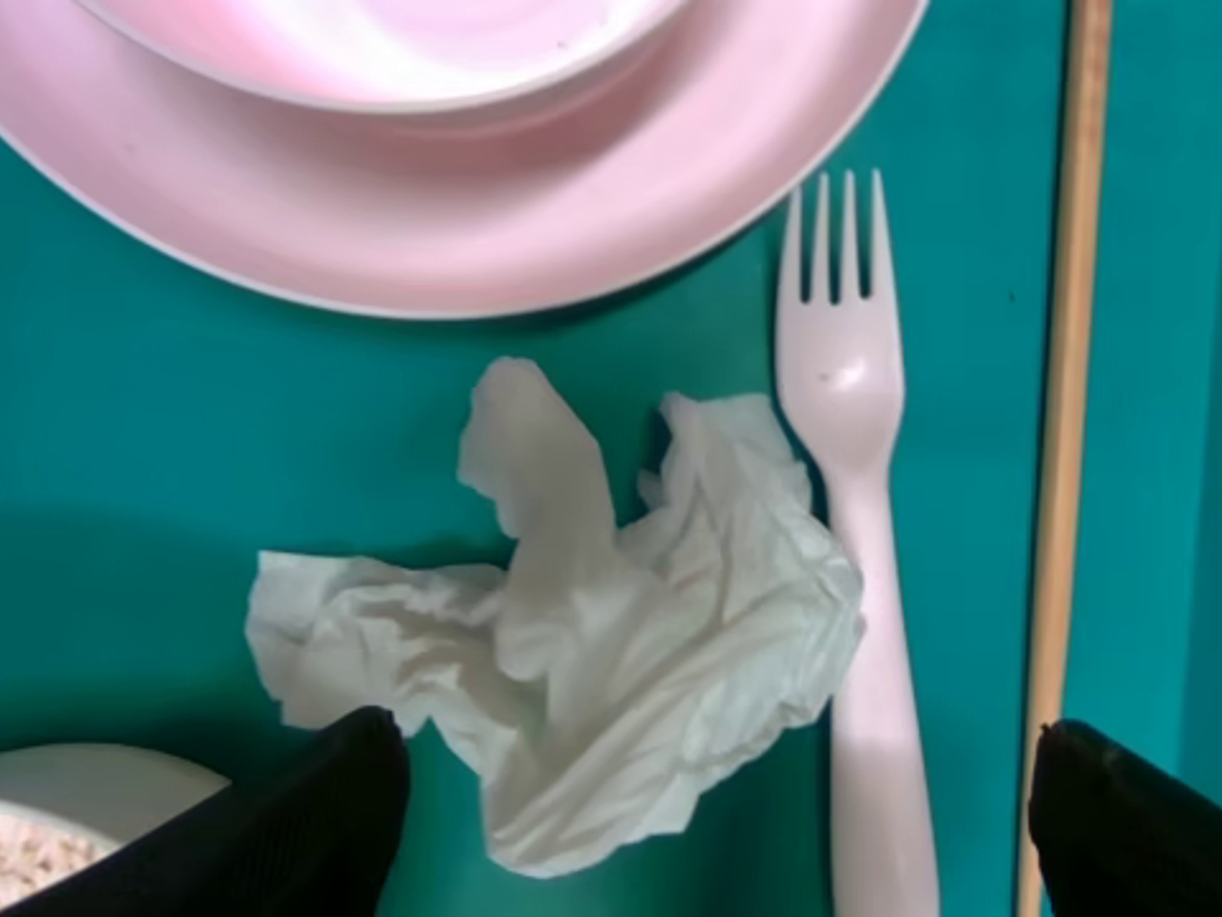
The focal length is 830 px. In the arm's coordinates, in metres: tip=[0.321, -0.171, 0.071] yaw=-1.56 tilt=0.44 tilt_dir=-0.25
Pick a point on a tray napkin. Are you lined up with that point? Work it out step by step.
Tray napkin: pixel (594, 666)
Spot straight below the gripper: (692, 679)
Offset right in the picture ≈ -0.015 m
Offset up in the picture ≈ 0.000 m
Picture right, in the arm's axes = (cos(yaw), sin(yaw)) = (cos(-1.56), sin(-1.56)) = (0.011, -1.000)
Picture up, in the arm's axes = (-sin(yaw), cos(yaw)) = (1.000, 0.011)
Move = offset right · picture right + offset up · picture up = -0.015 · (0.011, -1.000) + 0.000 · (1.000, 0.011) = (0.000, 0.015) m
New position = tip + move = (0.321, -0.171) + (0.000, 0.015) = (0.321, -0.156) m
Length of the move = √(0.000² + 0.015²) = 0.015 m
Lined up (within 0.02 m)? 0.015 < 0.02, so yes
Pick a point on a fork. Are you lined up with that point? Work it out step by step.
Fork: pixel (854, 510)
Spot straight below the gripper: (692, 679)
Offset right in the picture ≈ 0.034 m
Offset up in the picture ≈ 0.023 m
Picture right, in the arm's axes = (cos(yaw), sin(yaw)) = (cos(-1.56), sin(-1.56)) = (0.011, -1.000)
Picture up, in the arm's axes = (-sin(yaw), cos(yaw)) = (1.000, 0.011)
Move = offset right · picture right + offset up · picture up = 0.034 · (0.011, -1.000) + 0.023 · (1.000, 0.011) = (0.023, -0.034) m
New position = tip + move = (0.321, -0.171) + (0.023, -0.034) = (0.344, -0.205) m
Length of the move = √(0.023² + (-0.034)²) = 0.041 m
Lined up (within 0.02 m)? 0.041 ≥ 0.02, so no
